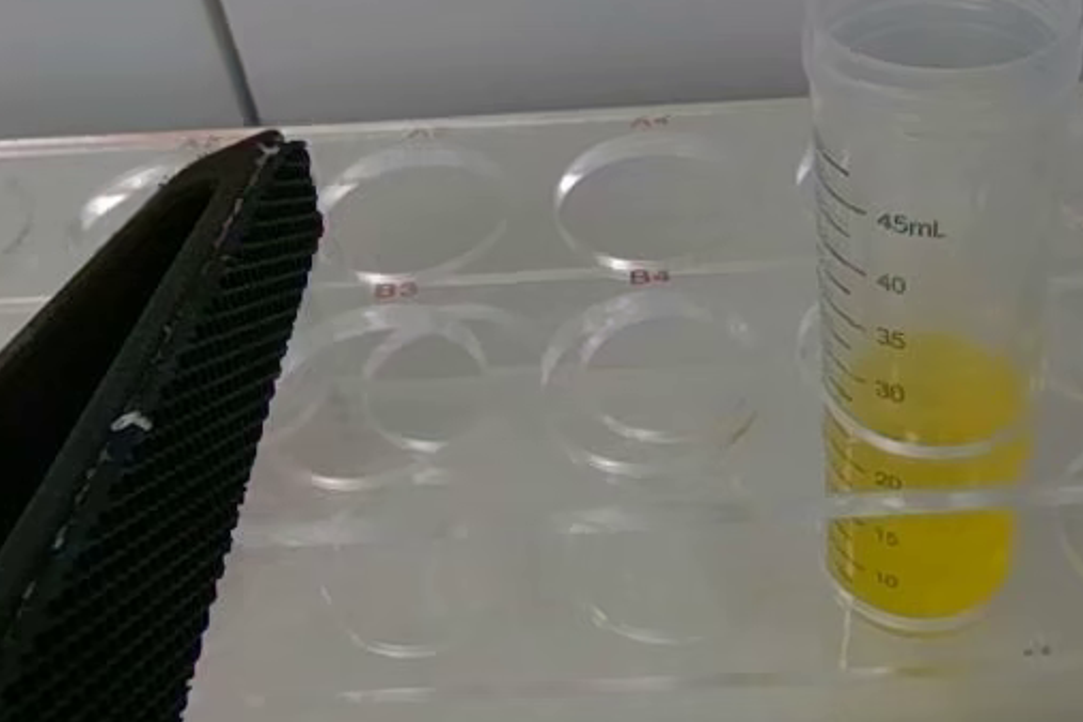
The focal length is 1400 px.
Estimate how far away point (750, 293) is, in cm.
27.9
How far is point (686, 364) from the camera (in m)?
0.266
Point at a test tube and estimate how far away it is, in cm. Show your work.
Pixel: (945, 24)
Endpoints: (819, 287), (1045, 287)
Size in pixels = 1045 - 819 = 226 px
True size ≈ 2.7 cm
Depth = focal length * true size / size in pixels = 1400 * 2.7 / 226 = 16.7 cm
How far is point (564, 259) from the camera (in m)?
0.290
